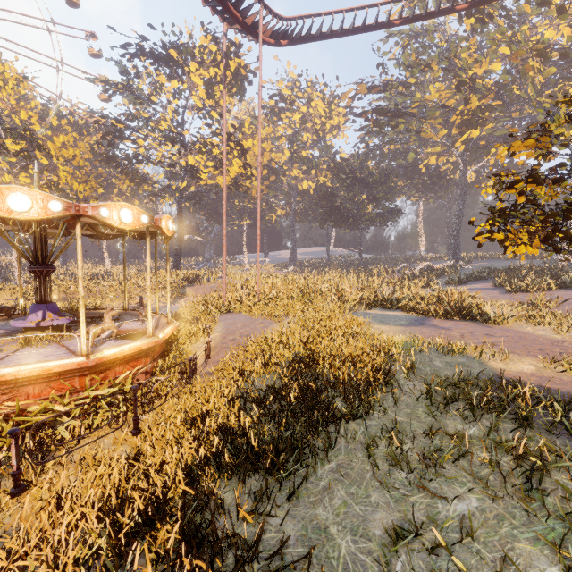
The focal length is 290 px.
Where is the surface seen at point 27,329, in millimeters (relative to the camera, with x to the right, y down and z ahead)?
(-7902, 1324, 8734)

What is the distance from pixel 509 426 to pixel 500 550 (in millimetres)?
2179

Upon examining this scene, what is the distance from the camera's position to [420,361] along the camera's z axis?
7395mm

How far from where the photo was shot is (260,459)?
16.1 ft

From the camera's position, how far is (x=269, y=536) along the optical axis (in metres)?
3.40

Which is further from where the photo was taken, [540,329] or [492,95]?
[492,95]

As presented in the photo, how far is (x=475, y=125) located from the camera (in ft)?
93.7

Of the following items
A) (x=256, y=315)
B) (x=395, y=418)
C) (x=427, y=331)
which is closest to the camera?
(x=395, y=418)

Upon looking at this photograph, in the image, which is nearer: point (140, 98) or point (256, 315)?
point (256, 315)

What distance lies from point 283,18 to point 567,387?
76.3 feet

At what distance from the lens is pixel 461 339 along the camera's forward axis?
959 cm

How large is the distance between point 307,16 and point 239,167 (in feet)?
55.6

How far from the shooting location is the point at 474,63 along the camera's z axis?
1746 inches

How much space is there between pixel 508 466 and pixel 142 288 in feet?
100

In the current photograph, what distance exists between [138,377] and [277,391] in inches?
179

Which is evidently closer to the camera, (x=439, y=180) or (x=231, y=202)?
(x=439, y=180)

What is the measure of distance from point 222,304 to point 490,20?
32077mm

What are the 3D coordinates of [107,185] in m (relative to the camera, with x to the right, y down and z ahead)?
(-34.43, -19.41, 55.22)

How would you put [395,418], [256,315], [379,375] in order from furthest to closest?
[256,315], [379,375], [395,418]

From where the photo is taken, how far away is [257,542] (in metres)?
3.04

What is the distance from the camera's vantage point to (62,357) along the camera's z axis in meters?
7.18

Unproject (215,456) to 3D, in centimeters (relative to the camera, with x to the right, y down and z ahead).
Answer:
(-113, 275, 462)

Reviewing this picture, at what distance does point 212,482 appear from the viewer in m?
4.30
